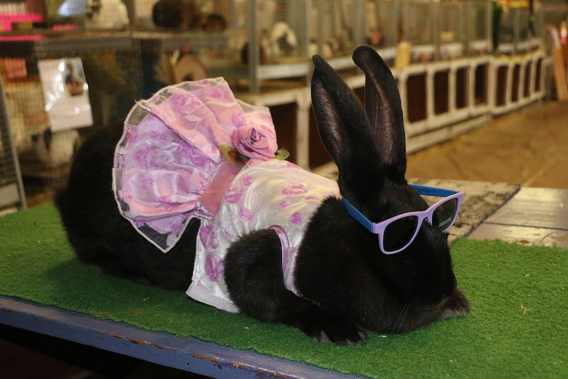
1. Between the dark sunglass lens at column 399, row 233 and the photo on paper at column 65, row 93, which is further from where the shot was taken?
The photo on paper
2. Work out how long the dark sunglass lens at column 399, row 233 is. Answer in m.
0.048 m
3. length the photo on paper at column 65, row 93 please
Answer in m.
0.163 m
4. Guess how far the black rabbit at column 329, row 236 is from the lens. Answer in m.
0.962 m
5. How far into the scene is the sunglasses at column 411, row 220, counting from the camera (m)?
0.920 m
